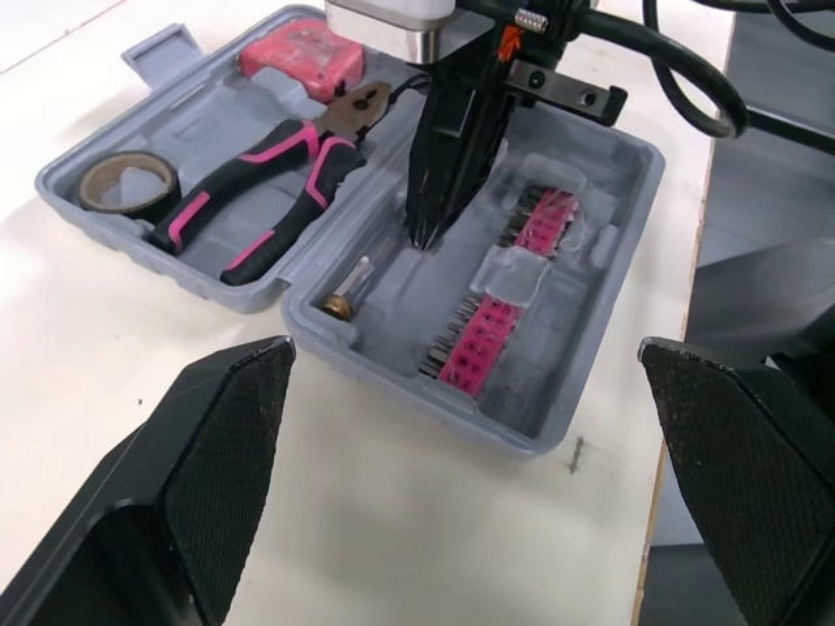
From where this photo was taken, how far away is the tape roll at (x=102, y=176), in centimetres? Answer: About 23.8 centimetres
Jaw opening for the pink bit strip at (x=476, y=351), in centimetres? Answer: About 1.6 centimetres
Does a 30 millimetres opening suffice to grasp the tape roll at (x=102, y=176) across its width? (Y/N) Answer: N
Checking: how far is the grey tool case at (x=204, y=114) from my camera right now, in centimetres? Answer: About 27.2 centimetres
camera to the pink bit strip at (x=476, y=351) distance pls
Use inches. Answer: About 8.0 inches
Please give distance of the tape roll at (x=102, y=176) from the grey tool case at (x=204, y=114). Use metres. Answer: About 0.063 metres
